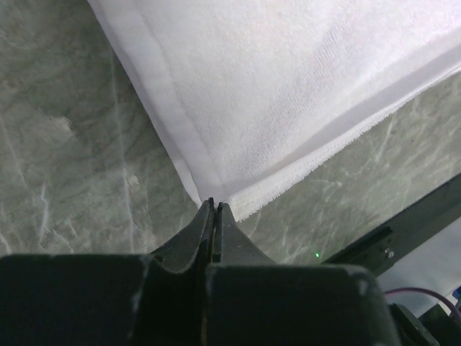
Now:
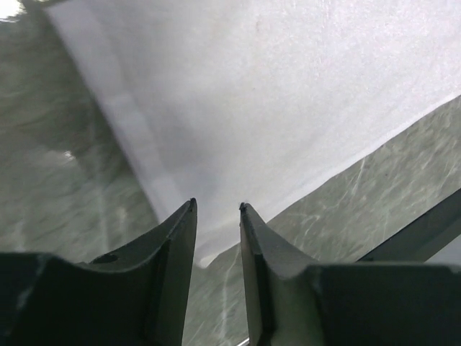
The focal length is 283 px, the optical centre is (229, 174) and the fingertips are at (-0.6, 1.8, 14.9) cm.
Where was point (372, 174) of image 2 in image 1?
[398, 140]
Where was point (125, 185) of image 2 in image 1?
[149, 147]
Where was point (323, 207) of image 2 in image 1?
[346, 173]
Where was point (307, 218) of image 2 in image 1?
[329, 184]
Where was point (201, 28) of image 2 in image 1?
out of view
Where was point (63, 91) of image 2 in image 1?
[81, 43]
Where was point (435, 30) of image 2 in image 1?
out of view
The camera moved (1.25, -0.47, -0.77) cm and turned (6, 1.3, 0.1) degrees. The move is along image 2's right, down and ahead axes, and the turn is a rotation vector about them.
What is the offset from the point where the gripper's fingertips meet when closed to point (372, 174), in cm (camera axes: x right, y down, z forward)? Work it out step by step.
In image 1: (398, 140)
Lens distortion: small
Corrected for the turn = (398, 140) rotated by (-6, -1.3, -0.1) degrees = (388, 170)
Parallax in x = 388 - 372 = 16 px
Pixels from centre = 388 - 229 = 159 px
Depth = (focal length × move right - pixels from centre × move ahead) / parallax = (283 × 1.25 - 159 × (-0.77)) / 16 = (353.75 - (-122.43)) / 16 = 476.18 / 16 = 29.8 cm
Right of the camera = (x - centre x) × depth / focal length = (372 - 229) × 29.8 / 283 = 15.1 cm
Down from the camera = (y - centre y) × depth / focal length = (174 - 174) × 29.8 / 283 = 0.0 cm
Offset = (right, down, depth) - fingertips = (15.1, 0.0, 29.8) - (-0.6, 1.8, 14.9) = (15.7, -1.8, 14.9) cm
Between the fingers? no
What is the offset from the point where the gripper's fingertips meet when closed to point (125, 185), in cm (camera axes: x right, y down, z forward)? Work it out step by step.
In image 1: (149, 147)
Lens distortion: small
Corrected for the turn = (149, 147) rotated by (-6, -1.3, -0.1) degrees = (142, 177)
Parallax in x = 142 - 125 = 17 px
Pixels from centre = 142 - 229 = -87 px
Depth = (focal length × move right - pixels from centre × move ahead) / parallax = (283 × 1.25 - (-87) × (-0.77)) / 17 = (353.75 - 66.99) / 17 = 286.76 / 17 = 16.9 cm
Right of the camera = (x - centre x) × depth / focal length = (125 - 229) × 16.9 / 283 = -6.2 cm
Down from the camera = (y - centre y) × depth / focal length = (185 - 174) × 16.9 / 283 = 0.7 cm
Offset = (right, down, depth) - fingertips = (-6.2, 0.7, 16.9) - (-0.6, 1.8, 14.9) = (-5.6, -1.1, 2.0) cm
Between the fingers? no
